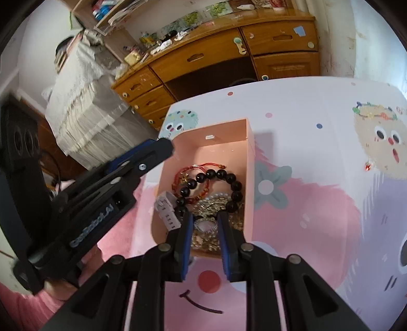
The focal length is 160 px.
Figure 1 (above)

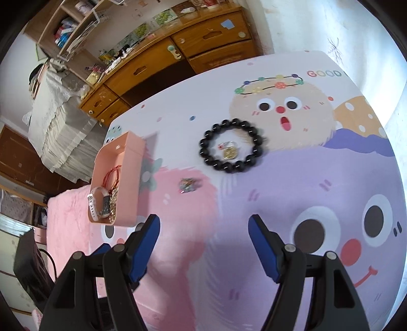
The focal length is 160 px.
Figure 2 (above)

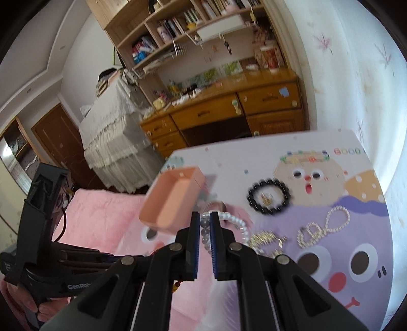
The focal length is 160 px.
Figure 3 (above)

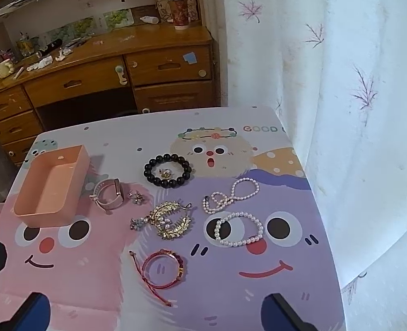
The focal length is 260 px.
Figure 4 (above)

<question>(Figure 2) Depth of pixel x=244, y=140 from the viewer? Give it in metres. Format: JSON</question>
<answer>{"estimate_m": 0.212}</answer>
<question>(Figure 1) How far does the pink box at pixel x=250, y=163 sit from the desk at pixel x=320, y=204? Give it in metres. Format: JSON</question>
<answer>{"estimate_m": 0.108}</answer>
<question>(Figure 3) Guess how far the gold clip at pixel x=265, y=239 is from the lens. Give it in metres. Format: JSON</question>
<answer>{"estimate_m": 0.240}</answer>
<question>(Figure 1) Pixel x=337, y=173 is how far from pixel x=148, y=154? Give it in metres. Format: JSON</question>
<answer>{"estimate_m": 0.224}</answer>
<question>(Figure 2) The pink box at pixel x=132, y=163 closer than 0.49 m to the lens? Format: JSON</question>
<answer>{"estimate": true}</answer>
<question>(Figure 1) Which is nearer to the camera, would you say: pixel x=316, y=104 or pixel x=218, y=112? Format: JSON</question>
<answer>{"estimate": "pixel x=316, y=104"}</answer>
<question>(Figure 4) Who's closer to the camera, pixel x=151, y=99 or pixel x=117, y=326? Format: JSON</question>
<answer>{"estimate": "pixel x=117, y=326"}</answer>
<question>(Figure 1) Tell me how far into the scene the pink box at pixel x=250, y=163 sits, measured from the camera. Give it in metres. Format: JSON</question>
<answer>{"estimate_m": 0.185}</answer>
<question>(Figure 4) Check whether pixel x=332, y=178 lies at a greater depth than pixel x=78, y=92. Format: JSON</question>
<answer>{"estimate": false}</answer>
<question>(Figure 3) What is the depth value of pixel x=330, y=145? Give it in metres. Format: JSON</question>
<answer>{"estimate_m": 0.299}</answer>
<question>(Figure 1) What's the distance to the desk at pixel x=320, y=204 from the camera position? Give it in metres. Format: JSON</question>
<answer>{"estimate_m": 0.153}</answer>
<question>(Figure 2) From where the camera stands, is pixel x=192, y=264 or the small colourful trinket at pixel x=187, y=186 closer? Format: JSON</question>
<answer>{"estimate": "pixel x=192, y=264"}</answer>
